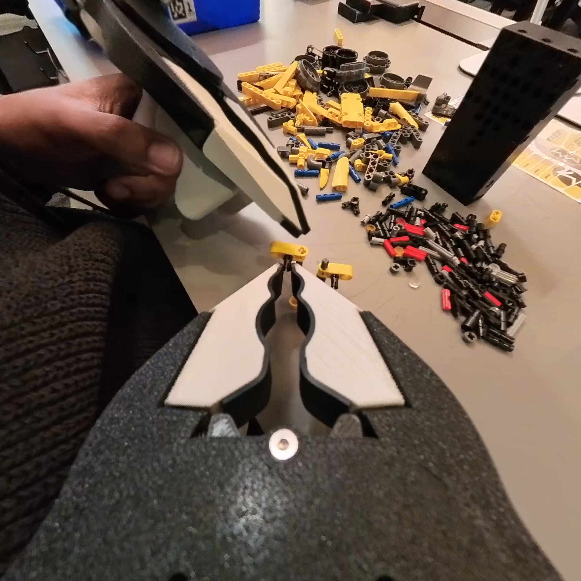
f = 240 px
Query: how far away is point (62,223) from the camera in this shot
a. 9.0 inches
b. 4.3 inches
c. 6.2 inches
Result: c. 6.2 inches
Query: Compare the depth of point (66,433) and point (75,137); which is closer to the camera?
a. point (66,433)
b. point (75,137)
Result: a. point (66,433)
Query: need distance point (171,380) to point (62,223)
a. 13.4 inches
b. 6.3 inches
Result: b. 6.3 inches
